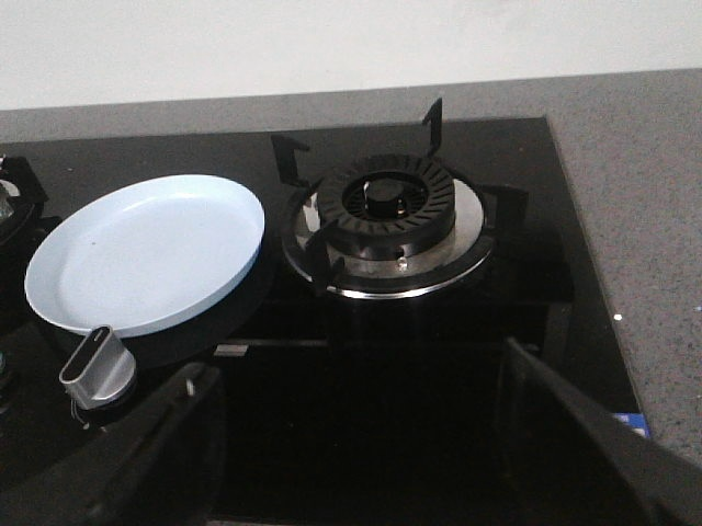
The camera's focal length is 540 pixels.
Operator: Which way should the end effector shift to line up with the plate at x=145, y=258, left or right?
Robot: Left.
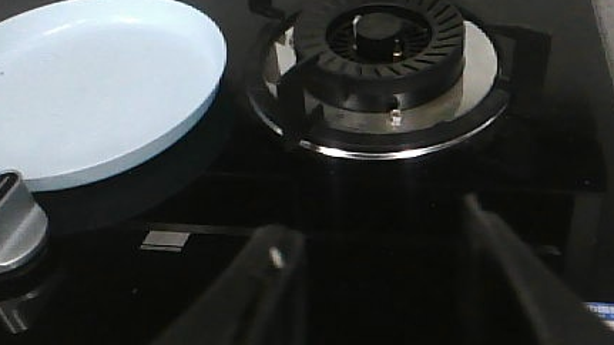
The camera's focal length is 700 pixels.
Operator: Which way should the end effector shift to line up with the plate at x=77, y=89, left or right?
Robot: Left.
